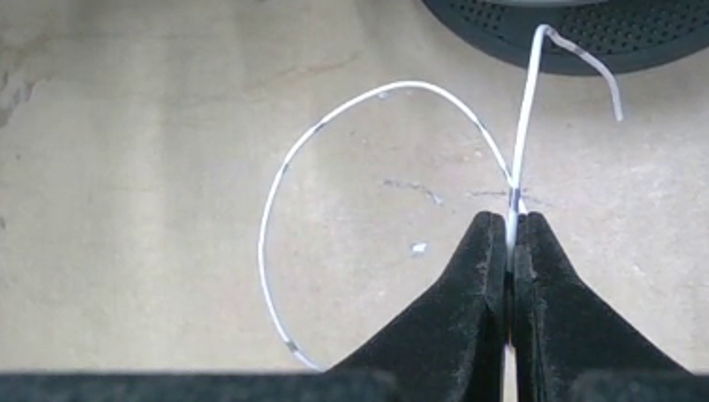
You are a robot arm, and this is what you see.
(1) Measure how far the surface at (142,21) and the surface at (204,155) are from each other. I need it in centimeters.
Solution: 8.6
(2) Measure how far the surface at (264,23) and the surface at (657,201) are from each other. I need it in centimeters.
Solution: 20.2
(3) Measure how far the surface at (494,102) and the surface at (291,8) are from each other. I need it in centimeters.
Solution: 11.5
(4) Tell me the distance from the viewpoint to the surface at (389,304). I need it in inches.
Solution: 13.2
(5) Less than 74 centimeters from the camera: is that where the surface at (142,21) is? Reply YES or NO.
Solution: YES
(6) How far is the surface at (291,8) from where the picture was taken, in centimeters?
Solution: 39.1
